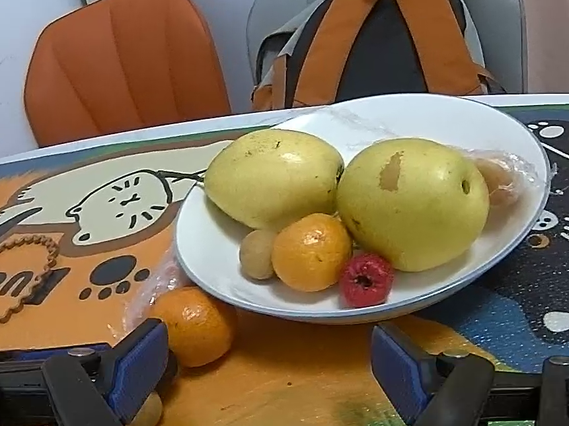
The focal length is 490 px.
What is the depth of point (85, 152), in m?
0.569
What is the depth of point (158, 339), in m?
0.126
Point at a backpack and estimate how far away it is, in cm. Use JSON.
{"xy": [376, 38], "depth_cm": 64.4}
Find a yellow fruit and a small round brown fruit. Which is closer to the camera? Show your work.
Yellow fruit: pixel (313, 249), depth: about 22.3 cm
Small round brown fruit: pixel (254, 253), depth: about 25.2 cm
Comparison: 22.3 < 25.2
Closer: yellow fruit
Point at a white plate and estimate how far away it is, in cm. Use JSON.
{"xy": [207, 235], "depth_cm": 27.8}
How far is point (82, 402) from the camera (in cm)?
7.4
